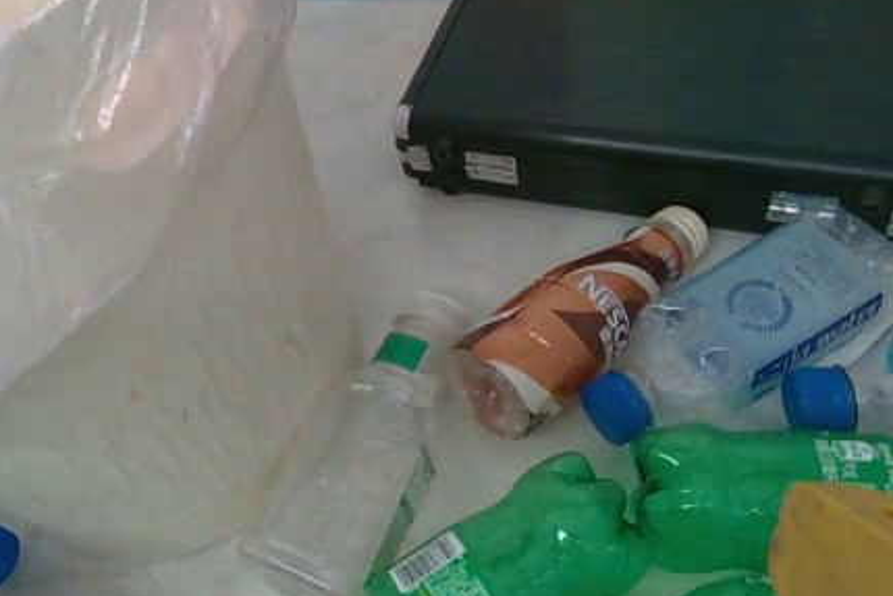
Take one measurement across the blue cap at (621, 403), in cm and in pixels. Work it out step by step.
Actual size ≈ 2.6 cm
Opposite edges: (595, 423), (640, 389)
Apparent size = √((640 - 595)² + (423 - 389)²) = 56 px
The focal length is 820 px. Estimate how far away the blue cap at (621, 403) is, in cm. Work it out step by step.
Depth = focal length × actual size / apparent size = 820 × 2.6 / 56 = 38.1 cm
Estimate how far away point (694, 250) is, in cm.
44.1
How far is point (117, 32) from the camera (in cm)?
20.9
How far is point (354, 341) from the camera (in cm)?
45.0
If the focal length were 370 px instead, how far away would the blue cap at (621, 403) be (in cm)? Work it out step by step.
Depth = focal length × actual size / apparent size = 370 × 2.6 / 56 = 17.2 cm
